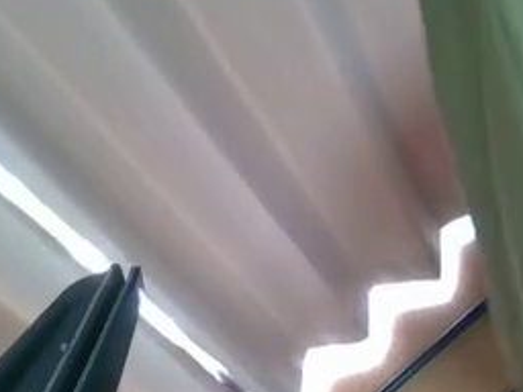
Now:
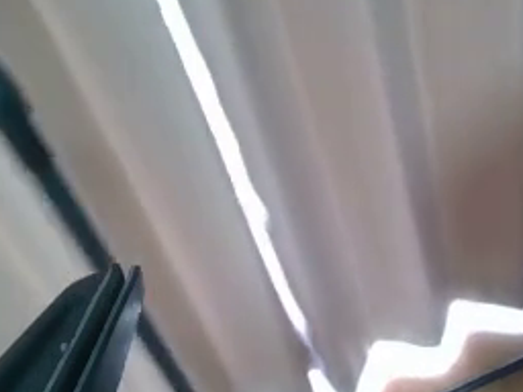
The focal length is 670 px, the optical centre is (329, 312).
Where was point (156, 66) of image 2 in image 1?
out of view
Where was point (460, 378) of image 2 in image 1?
[401, 362]
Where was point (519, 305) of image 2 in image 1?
[435, 274]
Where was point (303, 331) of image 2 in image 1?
[224, 372]
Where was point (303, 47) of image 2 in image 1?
[106, 116]
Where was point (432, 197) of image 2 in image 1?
[304, 206]
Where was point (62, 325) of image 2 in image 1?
on the gripper
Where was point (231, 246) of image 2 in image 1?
hidden
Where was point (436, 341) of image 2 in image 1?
[364, 334]
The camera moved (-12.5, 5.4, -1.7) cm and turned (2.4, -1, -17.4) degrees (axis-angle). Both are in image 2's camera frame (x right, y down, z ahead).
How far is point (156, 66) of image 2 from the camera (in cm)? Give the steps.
Match in image 1: out of view, so can't triangulate
Estimated depth ≈ 66.7 cm
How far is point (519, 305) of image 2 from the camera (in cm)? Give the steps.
Match in image 1: (435, 274)
Lens distortion: small
With the camera's turn undone = (435, 274) rotated by (-2.4, 1, 17.4) degrees = (449, 337)
Shift in x = 449 − 519 = -70 px
Pixels from centre = 449 − 329 = 120 px
Depth = (focal length × move right − pixels from centre × move ahead) / shift = (670 × (-12.5) − 120 × (-1.7)) / (-70) = (-8375 − (-204)) / (-70) = -8171 / (-70) = 116.7 cm
